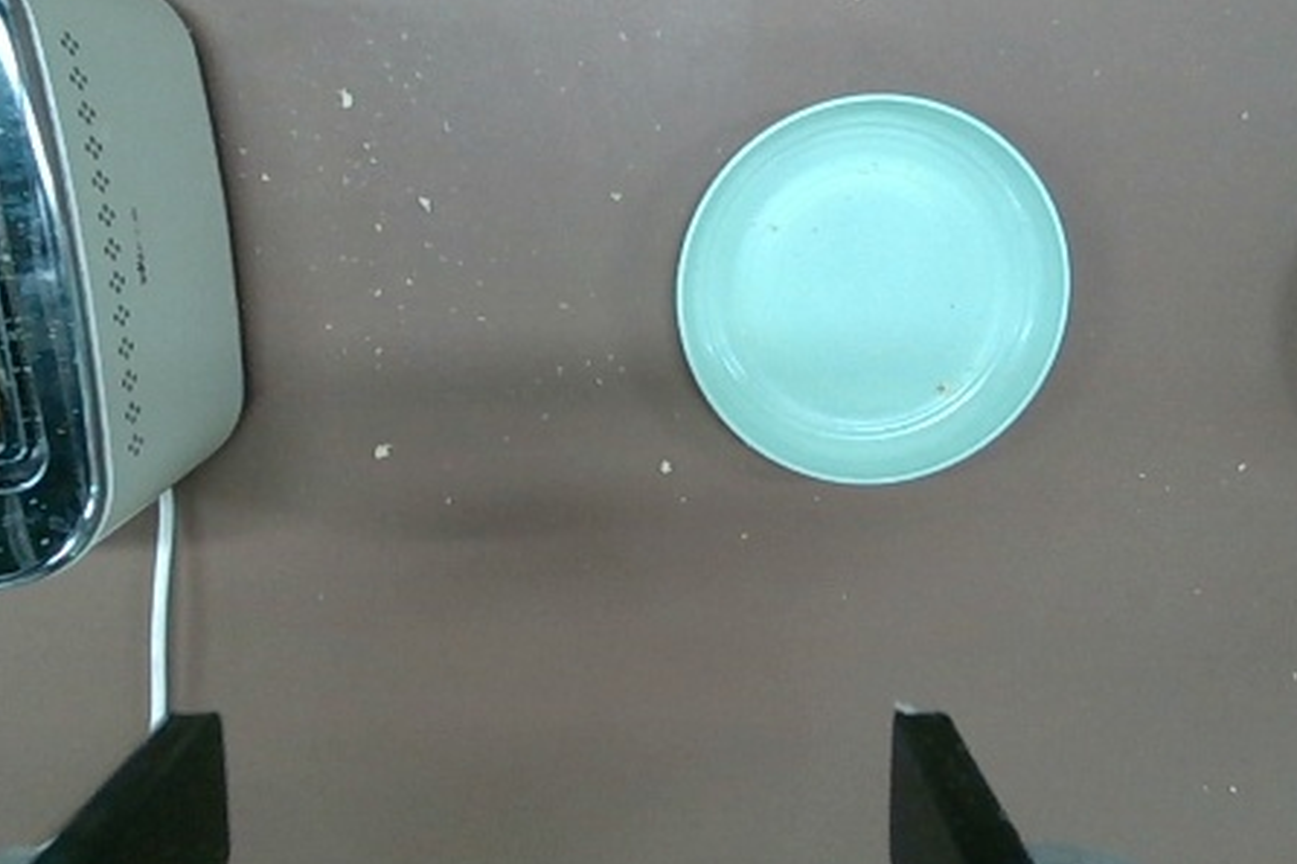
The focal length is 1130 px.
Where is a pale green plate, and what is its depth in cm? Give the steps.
Pixel: (873, 274)
Opposite edges: (679, 289), (1068, 289)
Apparent span = 1068 - 679 = 389 px
True span ≈ 19.9 cm
Depth = focal length × true span / apparent span = 1130 × 19.9 / 389 = 57.8 cm
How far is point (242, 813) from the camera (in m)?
0.636
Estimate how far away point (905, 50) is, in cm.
57.1
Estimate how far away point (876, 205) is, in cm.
57.7
